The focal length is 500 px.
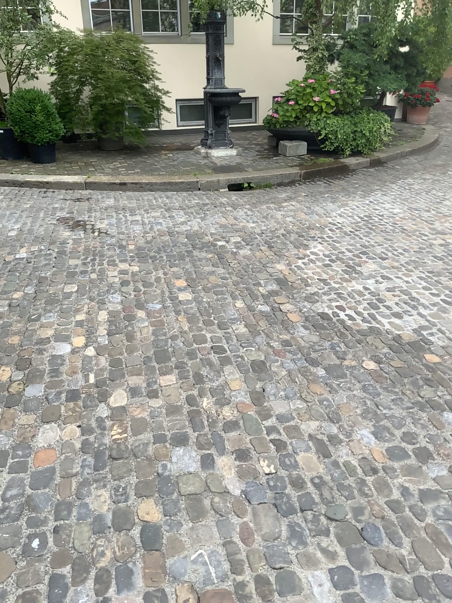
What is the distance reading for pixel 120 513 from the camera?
6.14ft

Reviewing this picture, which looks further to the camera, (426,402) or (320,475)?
(426,402)

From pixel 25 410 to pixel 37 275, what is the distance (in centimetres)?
176

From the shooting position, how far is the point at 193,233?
16.3 feet

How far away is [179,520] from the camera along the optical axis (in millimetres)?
1844

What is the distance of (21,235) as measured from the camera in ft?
16.0

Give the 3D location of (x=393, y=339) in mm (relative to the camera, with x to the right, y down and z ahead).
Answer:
(1035, 273, 3084)

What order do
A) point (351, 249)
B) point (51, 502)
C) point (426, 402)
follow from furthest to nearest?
point (351, 249), point (426, 402), point (51, 502)

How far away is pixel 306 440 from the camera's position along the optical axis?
7.38 feet

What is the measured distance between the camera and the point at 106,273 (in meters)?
3.99

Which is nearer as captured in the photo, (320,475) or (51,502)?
(51,502)

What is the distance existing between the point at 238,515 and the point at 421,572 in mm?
647

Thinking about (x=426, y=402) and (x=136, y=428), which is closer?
(x=136, y=428)

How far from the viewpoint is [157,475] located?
205cm

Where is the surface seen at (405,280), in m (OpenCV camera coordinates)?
(1.40, -0.11, 3.91)

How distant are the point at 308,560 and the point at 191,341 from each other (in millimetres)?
1561

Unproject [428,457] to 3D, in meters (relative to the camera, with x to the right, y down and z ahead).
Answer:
(0.87, 0.69, 2.15)

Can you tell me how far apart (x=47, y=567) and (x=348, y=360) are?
72.6 inches

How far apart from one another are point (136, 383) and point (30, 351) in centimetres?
72

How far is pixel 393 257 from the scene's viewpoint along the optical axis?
438 cm

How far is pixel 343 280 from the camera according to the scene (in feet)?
12.8

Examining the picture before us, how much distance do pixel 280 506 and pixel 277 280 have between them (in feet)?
7.25

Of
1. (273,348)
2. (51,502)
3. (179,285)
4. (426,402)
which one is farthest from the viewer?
(179,285)
